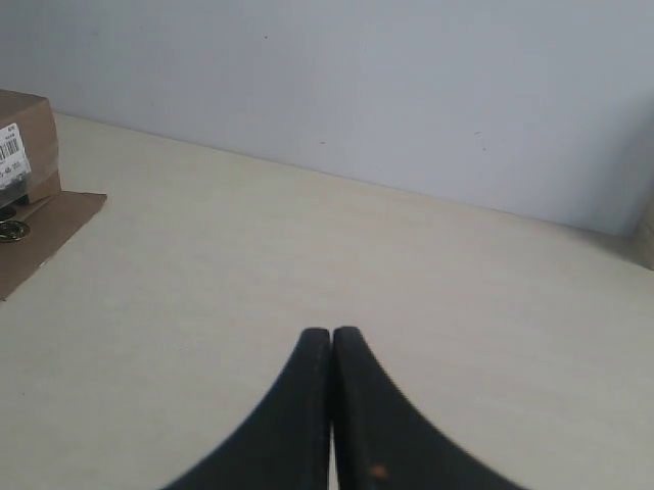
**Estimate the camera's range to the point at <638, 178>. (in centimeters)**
The camera is 61.0 cm from the point at <638, 178>.

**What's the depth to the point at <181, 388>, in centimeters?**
Close to 34.5 cm.

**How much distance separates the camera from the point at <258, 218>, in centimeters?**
About 56.1 cm.

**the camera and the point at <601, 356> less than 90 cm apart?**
Yes

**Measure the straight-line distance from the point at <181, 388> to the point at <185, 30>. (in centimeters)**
47.8 cm or so.

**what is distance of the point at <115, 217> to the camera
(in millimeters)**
About 515 mm.

